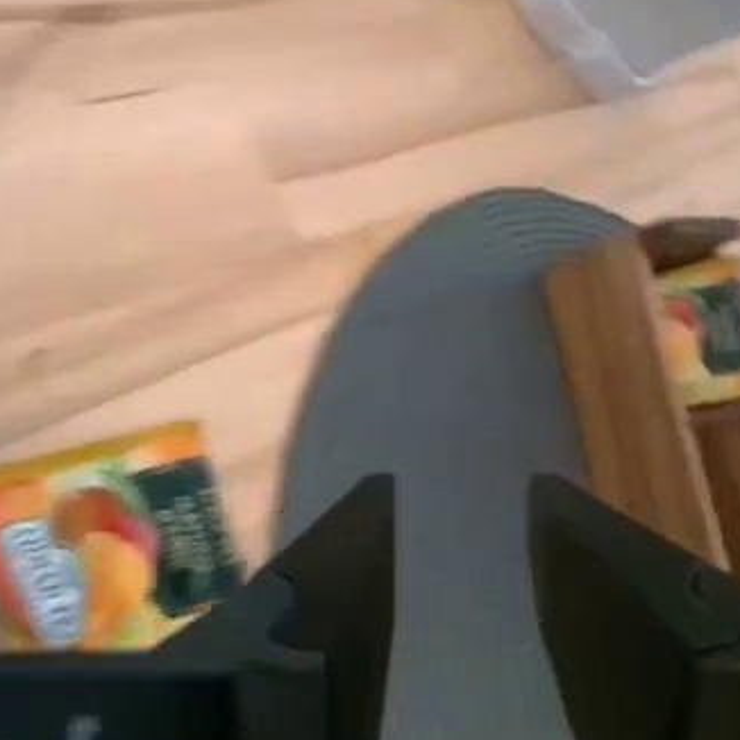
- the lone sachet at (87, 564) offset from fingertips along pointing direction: 6.1 centimetres
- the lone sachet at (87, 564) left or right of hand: Left
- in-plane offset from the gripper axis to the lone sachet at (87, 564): 8.9 centimetres left and 5.1 centimetres down
